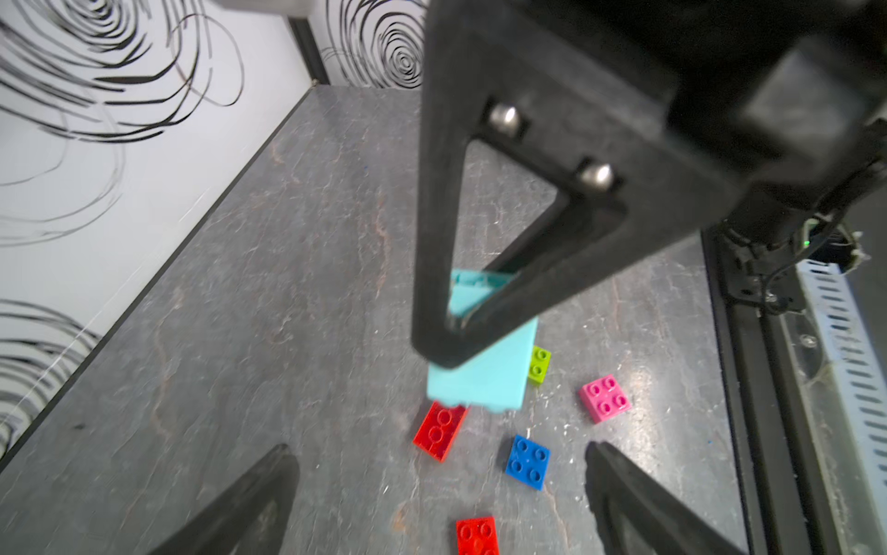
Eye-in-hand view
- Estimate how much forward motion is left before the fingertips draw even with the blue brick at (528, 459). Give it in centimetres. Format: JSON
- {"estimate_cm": 11.3}
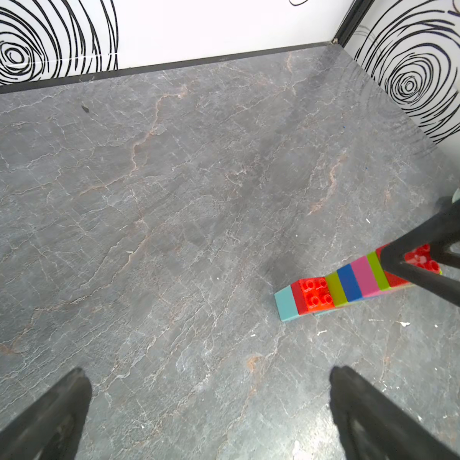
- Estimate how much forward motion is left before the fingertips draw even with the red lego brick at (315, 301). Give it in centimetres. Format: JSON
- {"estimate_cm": 14.3}
